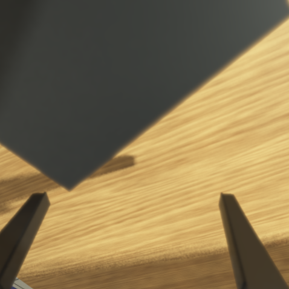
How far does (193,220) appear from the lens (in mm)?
146

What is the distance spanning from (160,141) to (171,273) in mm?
110

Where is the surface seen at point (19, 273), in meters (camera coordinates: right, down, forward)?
(-0.090, 0.094, 0.198)

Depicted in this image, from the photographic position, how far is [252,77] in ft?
0.318

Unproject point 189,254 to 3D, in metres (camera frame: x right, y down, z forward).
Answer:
(0.029, 0.071, 0.165)

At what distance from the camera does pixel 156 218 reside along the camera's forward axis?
0.488ft

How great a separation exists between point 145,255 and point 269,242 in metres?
0.078

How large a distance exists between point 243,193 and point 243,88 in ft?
0.191

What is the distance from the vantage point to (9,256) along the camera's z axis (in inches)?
2.82

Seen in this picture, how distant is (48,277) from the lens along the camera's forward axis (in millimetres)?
198

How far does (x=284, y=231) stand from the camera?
0.471 ft

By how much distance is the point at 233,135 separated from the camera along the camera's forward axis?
0.369 ft

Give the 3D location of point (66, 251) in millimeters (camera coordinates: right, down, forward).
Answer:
(-51, 70, 176)

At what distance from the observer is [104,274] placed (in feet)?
0.616

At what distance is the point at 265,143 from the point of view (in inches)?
4.44
